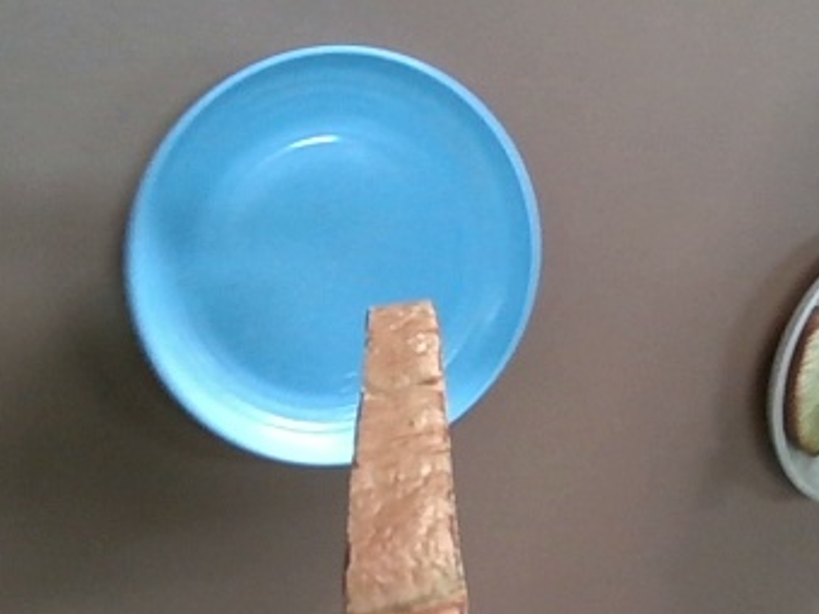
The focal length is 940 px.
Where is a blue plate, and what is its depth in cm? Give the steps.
Location: (336, 181)
Opposite edges: (138, 326), (526, 175)
Apparent span = sqrt((526 - 138)**2 + (326 - 175)**2) = 416 px
Actual span ~ 19.8 cm
Distance from the camera = focal length * actual span / apparent span = 940 * 19.8 / 416 = 44.7 cm
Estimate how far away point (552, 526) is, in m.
0.584
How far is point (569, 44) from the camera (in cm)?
47.6
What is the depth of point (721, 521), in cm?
64.8
